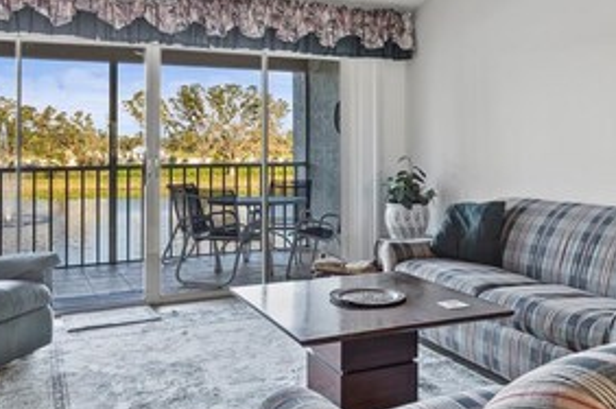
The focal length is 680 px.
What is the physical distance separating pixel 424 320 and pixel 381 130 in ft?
11.2

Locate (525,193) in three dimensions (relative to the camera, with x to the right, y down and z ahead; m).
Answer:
(1.48, -0.08, 4.53)

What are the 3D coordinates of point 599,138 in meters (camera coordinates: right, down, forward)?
(1.73, -0.39, 3.91)

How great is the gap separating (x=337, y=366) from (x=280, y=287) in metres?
0.59

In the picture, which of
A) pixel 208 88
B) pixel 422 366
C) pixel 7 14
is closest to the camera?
pixel 422 366

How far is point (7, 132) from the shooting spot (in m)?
4.89

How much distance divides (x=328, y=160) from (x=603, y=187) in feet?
8.21

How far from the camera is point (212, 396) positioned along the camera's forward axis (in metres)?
3.26

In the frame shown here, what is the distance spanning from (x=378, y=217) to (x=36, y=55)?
2.94 m

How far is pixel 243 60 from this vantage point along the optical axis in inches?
217

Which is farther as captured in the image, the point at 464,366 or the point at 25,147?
the point at 25,147

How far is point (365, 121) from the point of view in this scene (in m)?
5.65

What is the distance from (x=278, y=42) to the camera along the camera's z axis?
17.0ft

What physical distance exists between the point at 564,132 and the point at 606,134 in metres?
0.34

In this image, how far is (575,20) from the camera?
13.2 feet

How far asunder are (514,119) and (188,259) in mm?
3029

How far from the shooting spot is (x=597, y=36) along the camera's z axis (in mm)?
3872

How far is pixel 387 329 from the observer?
239 centimetres

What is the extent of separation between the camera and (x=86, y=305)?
5.05 m

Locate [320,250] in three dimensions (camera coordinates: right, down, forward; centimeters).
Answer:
(12, 39, 595)

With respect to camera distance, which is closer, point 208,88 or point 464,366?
point 464,366

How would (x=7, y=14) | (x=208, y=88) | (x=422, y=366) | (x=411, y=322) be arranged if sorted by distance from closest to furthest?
1. (x=411, y=322)
2. (x=422, y=366)
3. (x=7, y=14)
4. (x=208, y=88)
